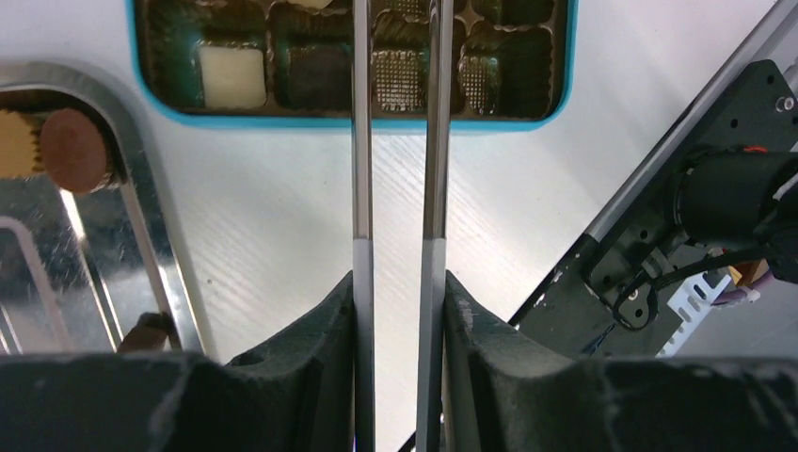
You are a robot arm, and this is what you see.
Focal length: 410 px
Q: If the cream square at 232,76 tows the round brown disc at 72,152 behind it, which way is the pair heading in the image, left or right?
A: right
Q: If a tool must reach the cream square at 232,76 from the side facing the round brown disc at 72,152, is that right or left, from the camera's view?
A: left
